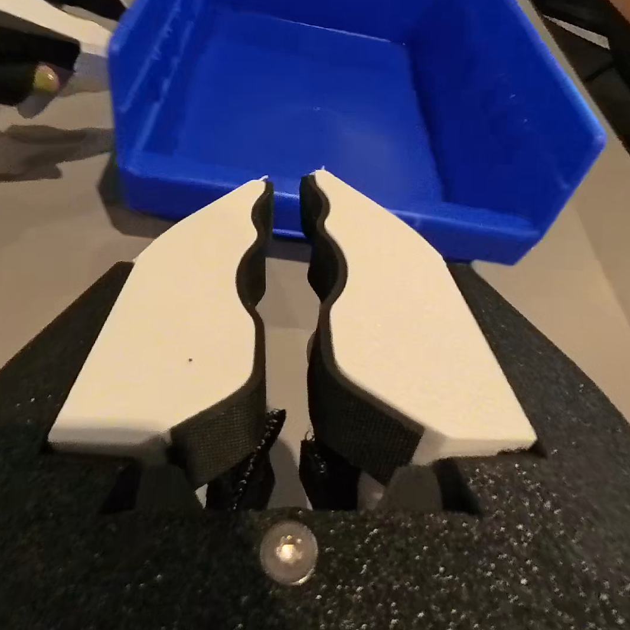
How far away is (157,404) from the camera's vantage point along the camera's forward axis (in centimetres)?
6.9

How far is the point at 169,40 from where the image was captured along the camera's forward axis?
9.34 inches

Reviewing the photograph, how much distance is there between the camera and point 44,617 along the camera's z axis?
0.049 m

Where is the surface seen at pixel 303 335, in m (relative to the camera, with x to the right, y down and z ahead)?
(-0.007, 0.007, 0.239)

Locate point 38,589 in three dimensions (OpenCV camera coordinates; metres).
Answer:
(-0.027, 0.025, 0.050)

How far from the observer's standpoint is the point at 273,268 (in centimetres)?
25.4

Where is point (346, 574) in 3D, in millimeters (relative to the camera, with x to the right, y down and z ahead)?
(3, 24, 53)

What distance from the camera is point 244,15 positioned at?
380mm

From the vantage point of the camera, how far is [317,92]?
34.2 centimetres

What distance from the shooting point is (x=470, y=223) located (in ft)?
0.750

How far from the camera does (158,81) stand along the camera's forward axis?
0.234 metres

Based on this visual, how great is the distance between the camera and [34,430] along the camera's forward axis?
0.217 feet
